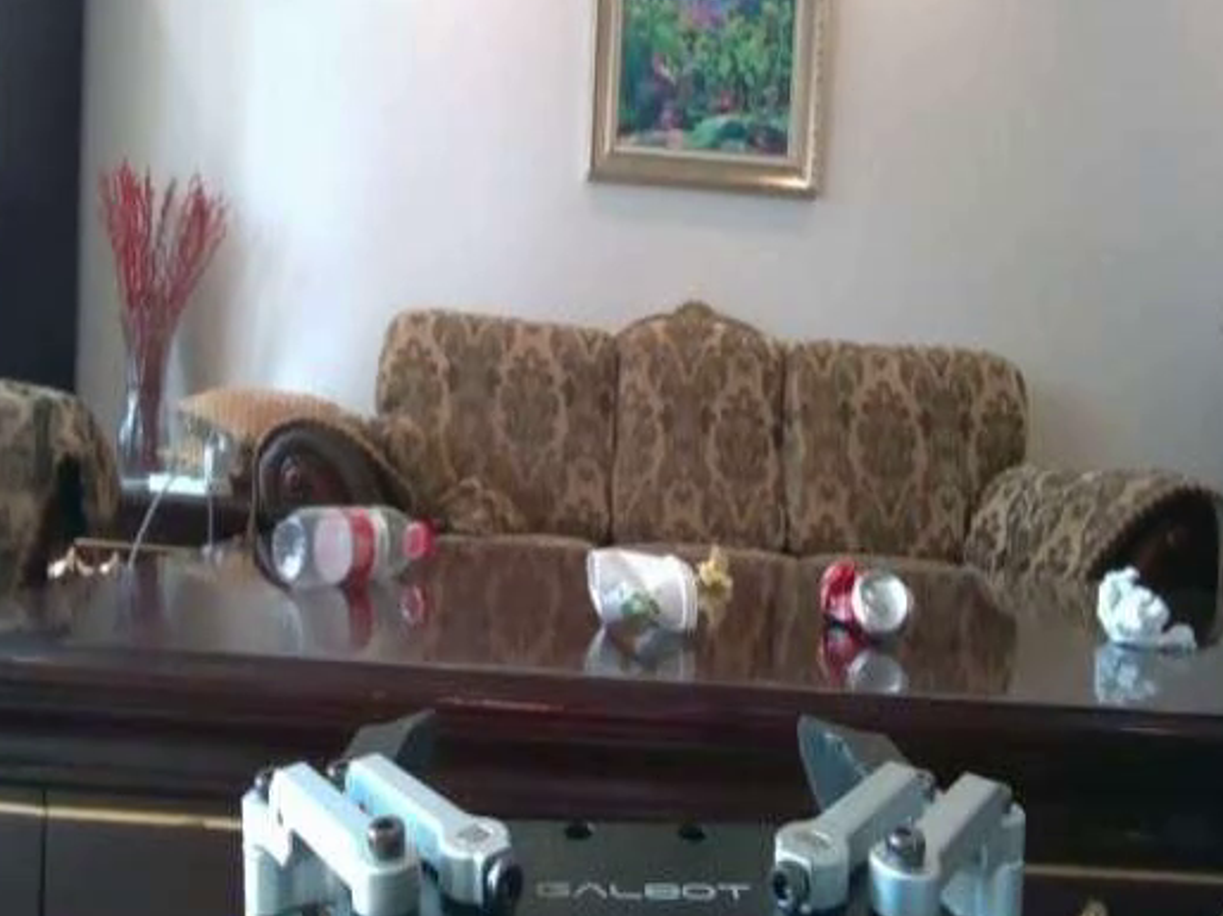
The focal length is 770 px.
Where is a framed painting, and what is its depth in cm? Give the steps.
Position in the image: (707, 20)
Opposite edges: (596, 54), (821, 68)
Size in the image = sqrt((821 - 596)^2 + (68 - 54)^2) = 225 px
Physical size: about 79.3 cm
Depth = focal length * physical size / size in the image = 770 * 79.3 / 225 = 271.4 cm
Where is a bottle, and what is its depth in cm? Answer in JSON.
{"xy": [322, 543], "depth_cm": 84.0}
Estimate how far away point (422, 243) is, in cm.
273.6
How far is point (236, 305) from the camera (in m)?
2.739
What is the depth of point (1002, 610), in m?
0.933
